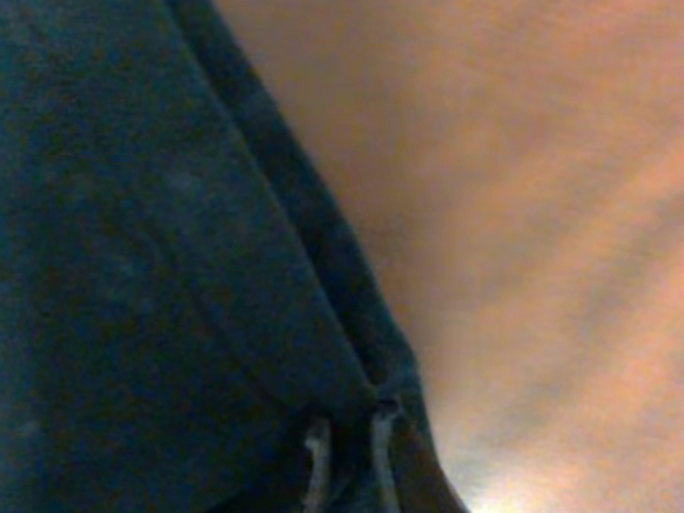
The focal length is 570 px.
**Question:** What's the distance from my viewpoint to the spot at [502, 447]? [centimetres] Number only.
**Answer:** 10.5

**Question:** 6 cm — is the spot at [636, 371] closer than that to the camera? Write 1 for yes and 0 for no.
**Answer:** 0

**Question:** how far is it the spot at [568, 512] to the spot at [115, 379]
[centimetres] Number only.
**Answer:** 8.7

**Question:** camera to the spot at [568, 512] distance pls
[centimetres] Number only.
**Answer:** 10.7

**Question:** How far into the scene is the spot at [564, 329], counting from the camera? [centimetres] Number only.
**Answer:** 10.5

